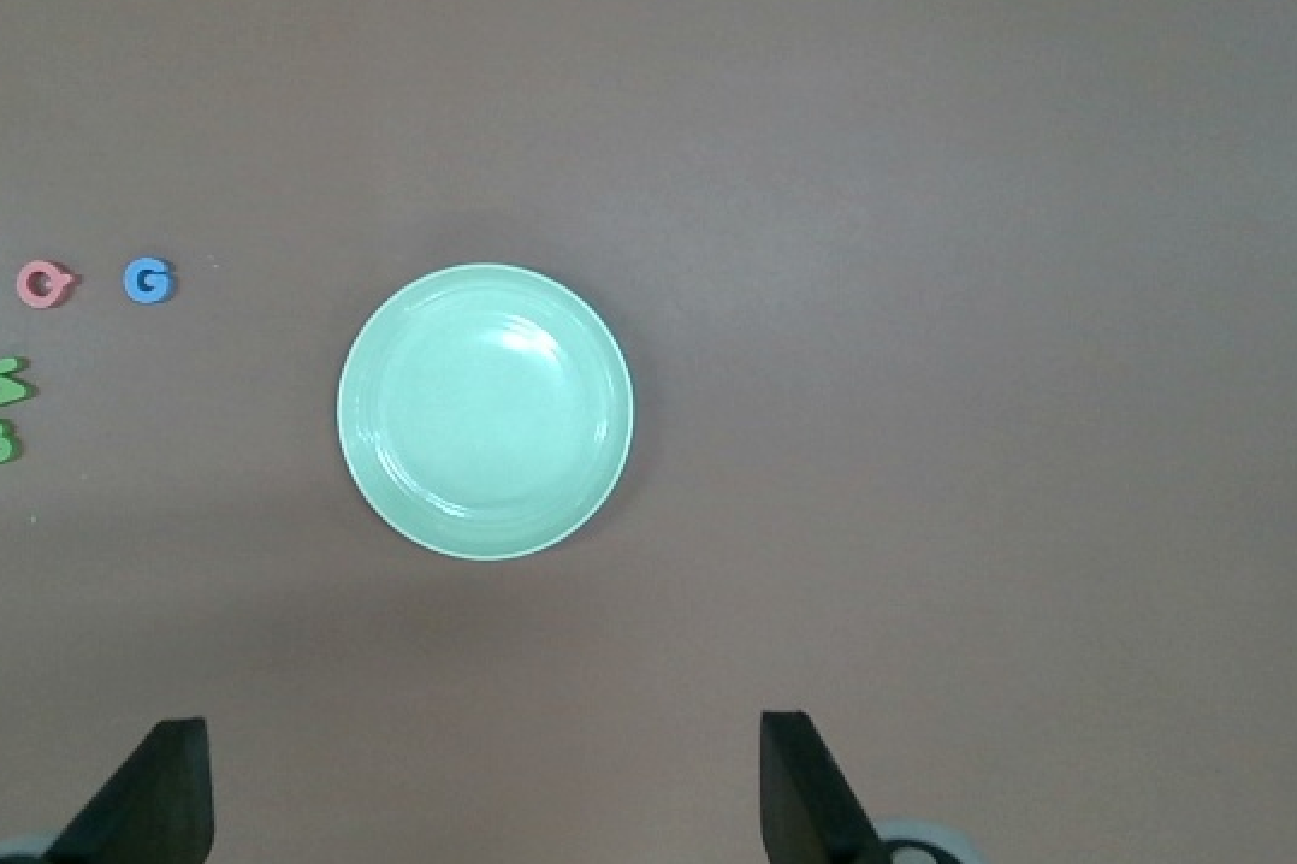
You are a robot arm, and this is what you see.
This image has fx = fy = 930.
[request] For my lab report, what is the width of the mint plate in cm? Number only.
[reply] 19.8
